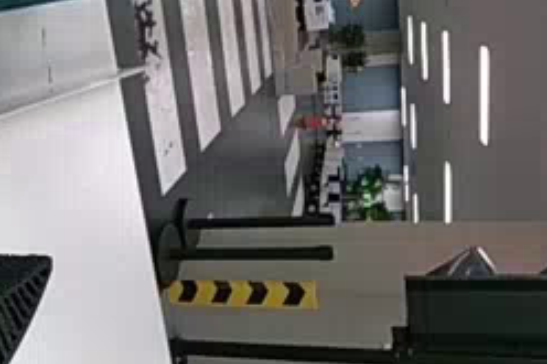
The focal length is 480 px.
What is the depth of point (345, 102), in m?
12.33
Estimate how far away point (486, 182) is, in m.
6.07
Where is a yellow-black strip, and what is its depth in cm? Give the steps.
Pixel: (197, 292)
Edges: (168, 291), (316, 296)
Size in the image = √((316 − 168)² + (296 − 291)²) = 148 px
Physical size ≈ 78.0 cm
Depth = focal length × physical size / size in the image = 480 × 78.0 / 148 = 253.0 cm
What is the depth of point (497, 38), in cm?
540.2
